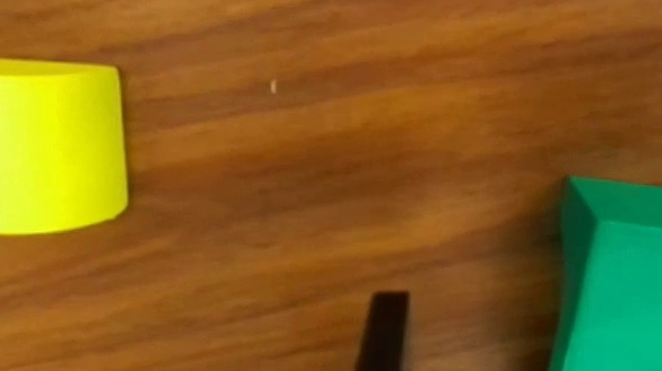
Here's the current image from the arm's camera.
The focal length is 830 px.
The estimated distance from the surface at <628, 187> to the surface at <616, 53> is 1 inch.
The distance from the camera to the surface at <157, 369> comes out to 8 inches.
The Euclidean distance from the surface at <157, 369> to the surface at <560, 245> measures 4 inches.
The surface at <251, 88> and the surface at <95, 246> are 2 inches apart.
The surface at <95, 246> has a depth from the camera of 8 inches.
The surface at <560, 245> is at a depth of 7 inches.
